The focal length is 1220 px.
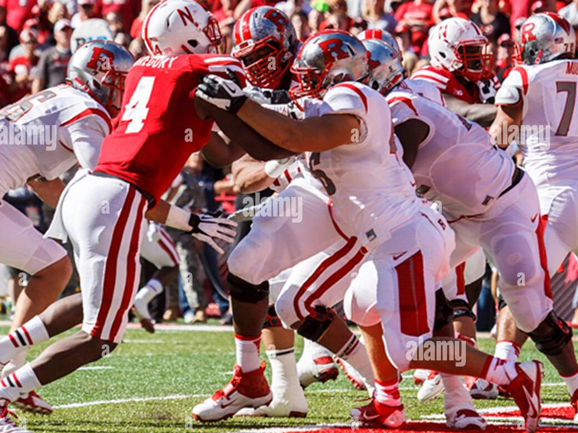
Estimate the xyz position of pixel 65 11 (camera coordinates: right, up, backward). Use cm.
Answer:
(-262, 241, -1431)

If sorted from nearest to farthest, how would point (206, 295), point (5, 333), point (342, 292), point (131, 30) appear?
point (342, 292) < point (5, 333) < point (206, 295) < point (131, 30)

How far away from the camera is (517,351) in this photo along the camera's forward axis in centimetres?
605

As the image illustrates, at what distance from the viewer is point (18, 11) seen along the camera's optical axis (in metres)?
15.4

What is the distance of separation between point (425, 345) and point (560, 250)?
62.9 inches

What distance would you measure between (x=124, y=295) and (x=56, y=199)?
144 cm

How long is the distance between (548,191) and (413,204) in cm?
147

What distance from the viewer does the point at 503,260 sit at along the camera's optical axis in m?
5.64

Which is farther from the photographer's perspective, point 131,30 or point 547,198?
point 131,30

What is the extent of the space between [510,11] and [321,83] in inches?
311

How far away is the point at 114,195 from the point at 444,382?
173cm

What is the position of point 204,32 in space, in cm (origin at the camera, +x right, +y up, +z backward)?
(-37, 81, -540)

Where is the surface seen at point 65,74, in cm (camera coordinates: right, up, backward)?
(-234, 149, -1278)

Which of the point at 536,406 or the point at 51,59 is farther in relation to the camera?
the point at 51,59

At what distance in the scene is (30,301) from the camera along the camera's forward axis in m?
6.21

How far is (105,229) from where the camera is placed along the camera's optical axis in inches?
196

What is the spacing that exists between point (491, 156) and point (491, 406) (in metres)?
1.38

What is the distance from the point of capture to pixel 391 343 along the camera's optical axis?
494 cm

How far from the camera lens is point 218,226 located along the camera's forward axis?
5.27 meters

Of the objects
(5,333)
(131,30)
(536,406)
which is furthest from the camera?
(131,30)

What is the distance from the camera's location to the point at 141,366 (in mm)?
7982

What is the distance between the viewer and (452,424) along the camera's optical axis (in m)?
5.42

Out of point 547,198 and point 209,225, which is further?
point 547,198
